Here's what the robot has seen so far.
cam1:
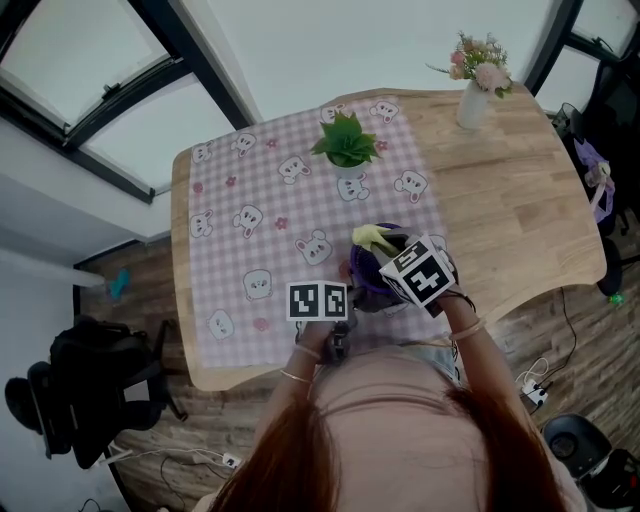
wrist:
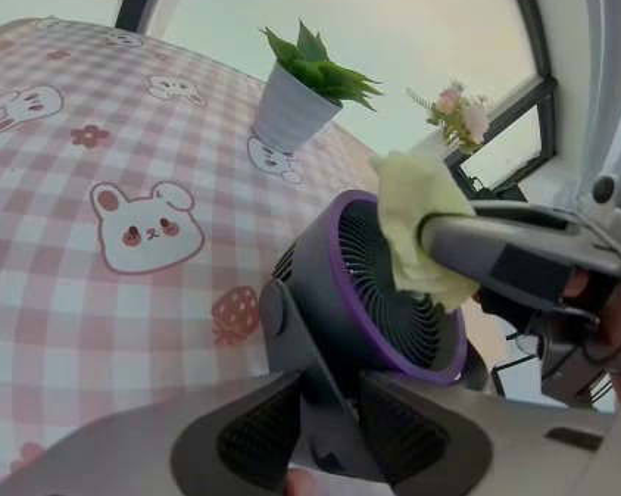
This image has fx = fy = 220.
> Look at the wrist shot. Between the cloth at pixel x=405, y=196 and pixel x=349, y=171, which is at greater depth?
pixel x=349, y=171
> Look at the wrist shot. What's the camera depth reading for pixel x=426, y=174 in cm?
10.2 cm
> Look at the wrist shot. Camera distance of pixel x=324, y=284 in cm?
11.9 cm
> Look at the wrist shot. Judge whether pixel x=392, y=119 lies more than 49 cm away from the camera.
yes
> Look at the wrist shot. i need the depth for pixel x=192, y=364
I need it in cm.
11.5 cm
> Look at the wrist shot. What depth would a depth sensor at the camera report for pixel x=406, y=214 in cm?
11.5 cm
